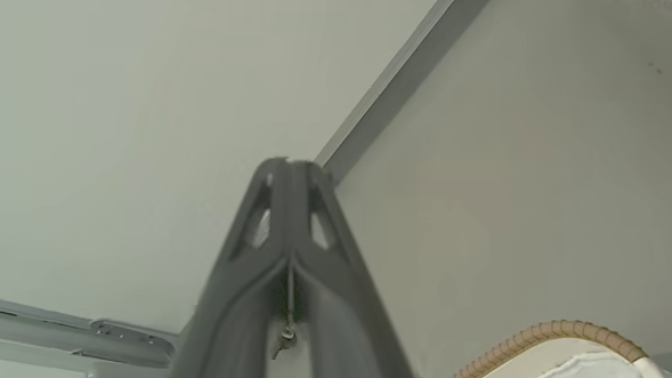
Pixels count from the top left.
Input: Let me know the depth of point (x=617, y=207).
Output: 52.1 centimeters
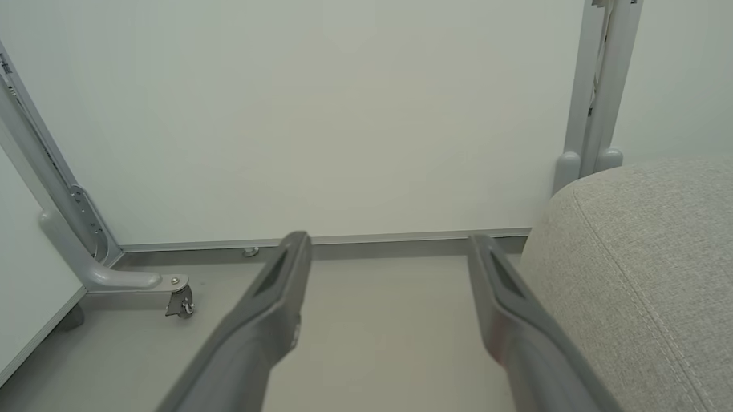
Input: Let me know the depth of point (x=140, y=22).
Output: 59.9 centimeters
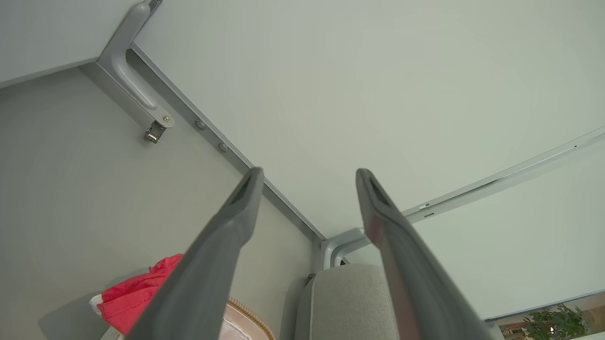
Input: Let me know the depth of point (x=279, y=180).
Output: 77.1 centimeters
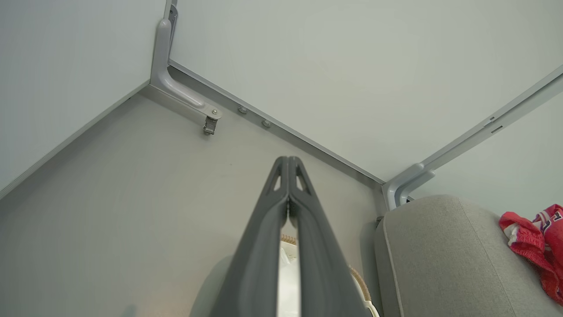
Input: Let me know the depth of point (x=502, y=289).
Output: 37.1 centimeters
